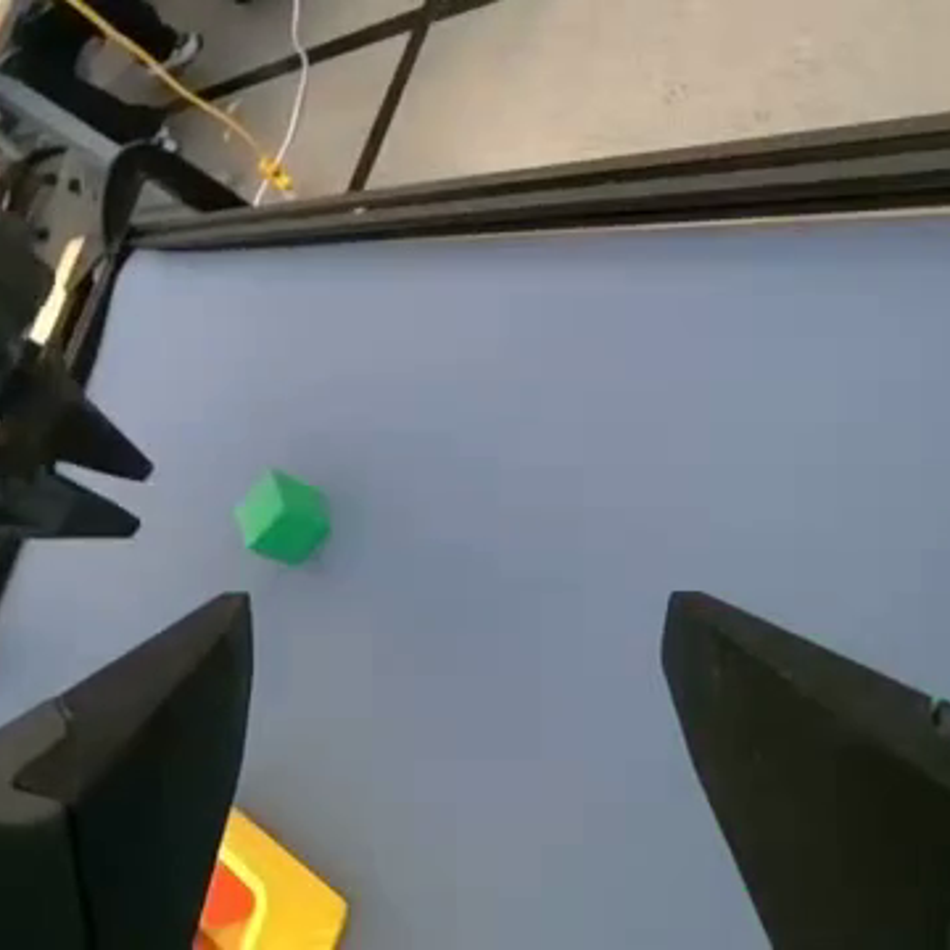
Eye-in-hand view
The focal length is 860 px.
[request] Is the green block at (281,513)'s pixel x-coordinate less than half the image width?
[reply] yes
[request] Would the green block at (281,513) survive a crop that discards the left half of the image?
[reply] no
